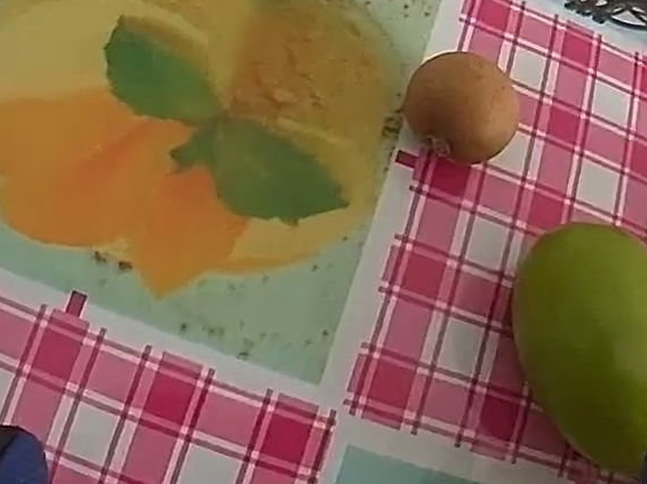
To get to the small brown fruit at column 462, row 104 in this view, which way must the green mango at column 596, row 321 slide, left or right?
Left.
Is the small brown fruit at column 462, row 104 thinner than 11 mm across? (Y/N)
N.
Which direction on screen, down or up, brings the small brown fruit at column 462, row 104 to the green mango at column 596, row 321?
Down.
